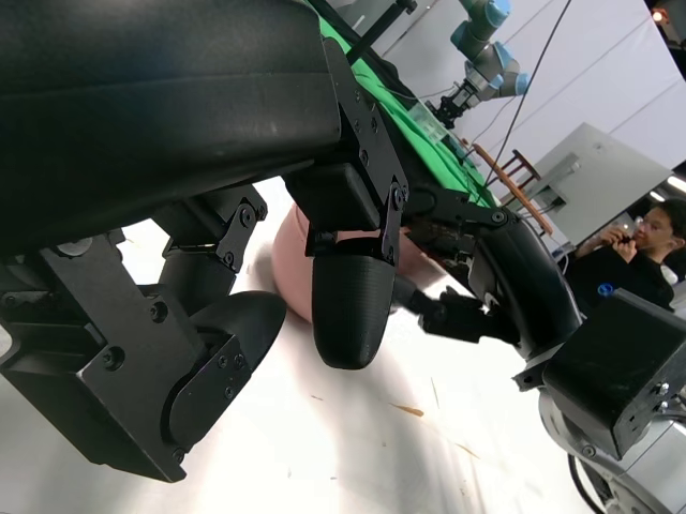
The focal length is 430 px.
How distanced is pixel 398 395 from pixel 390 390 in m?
0.01

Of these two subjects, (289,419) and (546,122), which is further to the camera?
(546,122)

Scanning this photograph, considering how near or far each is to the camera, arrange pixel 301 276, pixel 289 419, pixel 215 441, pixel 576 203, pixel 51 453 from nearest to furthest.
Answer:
1. pixel 51 453
2. pixel 215 441
3. pixel 289 419
4. pixel 301 276
5. pixel 576 203

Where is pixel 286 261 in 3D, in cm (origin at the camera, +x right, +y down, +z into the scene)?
(-4.5, 0.3, 30.5)

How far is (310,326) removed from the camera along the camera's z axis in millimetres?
347

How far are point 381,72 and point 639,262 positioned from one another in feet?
4.13

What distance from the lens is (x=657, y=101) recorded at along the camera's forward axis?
2137mm

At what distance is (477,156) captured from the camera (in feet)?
5.65

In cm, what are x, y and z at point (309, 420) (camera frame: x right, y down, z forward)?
(-2.6, 10.5, 27.3)

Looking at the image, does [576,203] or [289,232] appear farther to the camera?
[576,203]

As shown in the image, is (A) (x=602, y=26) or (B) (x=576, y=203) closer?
(B) (x=576, y=203)

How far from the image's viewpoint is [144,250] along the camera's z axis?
0.26 metres

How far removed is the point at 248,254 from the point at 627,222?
1.75 meters

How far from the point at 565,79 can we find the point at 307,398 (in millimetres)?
2302

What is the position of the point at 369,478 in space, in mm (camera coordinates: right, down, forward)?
(13, 146, 278)

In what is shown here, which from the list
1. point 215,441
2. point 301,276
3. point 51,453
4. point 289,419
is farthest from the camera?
point 301,276

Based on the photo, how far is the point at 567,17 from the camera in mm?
1955

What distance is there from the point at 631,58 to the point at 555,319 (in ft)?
7.88

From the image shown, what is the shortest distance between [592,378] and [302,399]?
171 mm

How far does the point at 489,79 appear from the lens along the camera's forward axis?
1407mm

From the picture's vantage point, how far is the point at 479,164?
165.5cm

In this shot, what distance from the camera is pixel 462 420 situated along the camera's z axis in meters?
0.44

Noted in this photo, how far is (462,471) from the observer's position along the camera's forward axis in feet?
1.22
